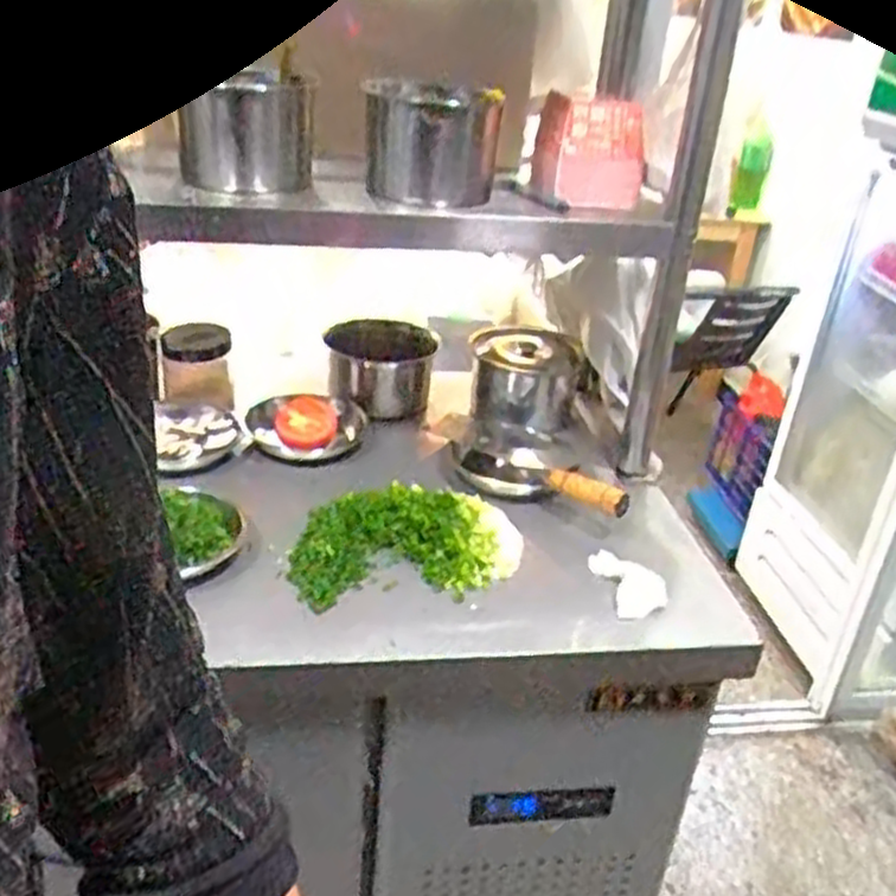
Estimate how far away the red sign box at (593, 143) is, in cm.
98.0
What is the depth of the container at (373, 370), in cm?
115.3
